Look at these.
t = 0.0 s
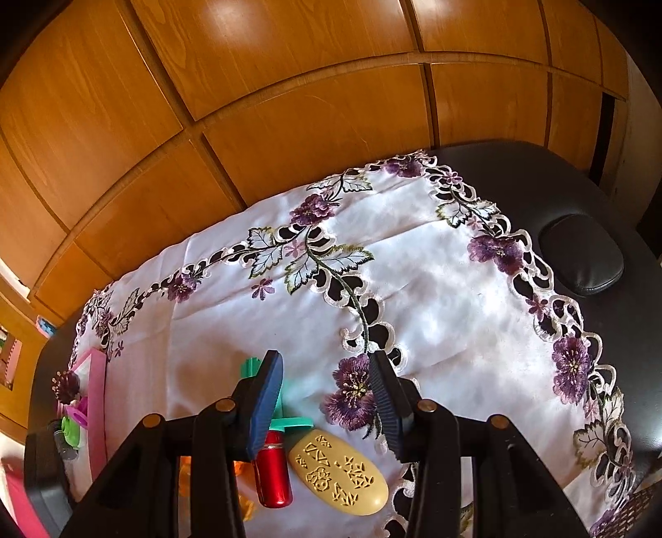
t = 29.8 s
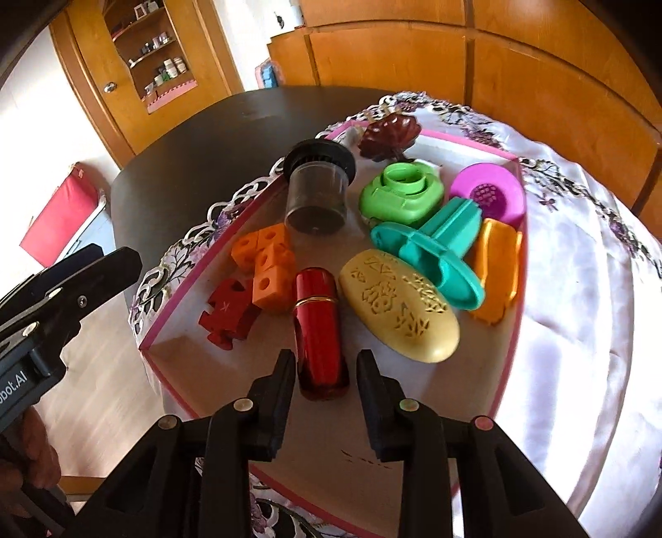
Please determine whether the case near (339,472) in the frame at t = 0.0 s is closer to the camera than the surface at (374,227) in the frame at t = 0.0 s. yes
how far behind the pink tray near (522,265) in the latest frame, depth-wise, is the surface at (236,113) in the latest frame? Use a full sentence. The range offset of the surface at (236,113) in the latest frame beyond the pink tray near (522,265) in the latest frame is 35.9 centimeters.
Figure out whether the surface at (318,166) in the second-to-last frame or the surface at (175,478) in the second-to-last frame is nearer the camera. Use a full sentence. Looking at the surface at (175,478) in the second-to-last frame and the surface at (318,166) in the second-to-last frame, the camera sits closer to the surface at (175,478) in the second-to-last frame.
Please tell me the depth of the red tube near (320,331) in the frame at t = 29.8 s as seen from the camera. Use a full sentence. Relative to the camera, the red tube near (320,331) in the frame at t = 29.8 s sits at a depth of 12.3 centimeters.
